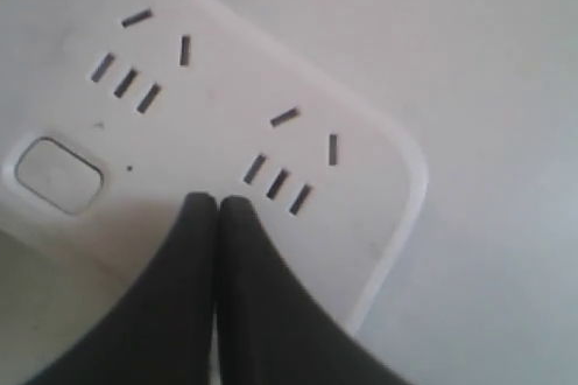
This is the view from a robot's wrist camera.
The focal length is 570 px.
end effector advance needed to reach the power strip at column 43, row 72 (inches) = 0.7
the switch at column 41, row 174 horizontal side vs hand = left
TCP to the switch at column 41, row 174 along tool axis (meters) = 0.008
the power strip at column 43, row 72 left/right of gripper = left
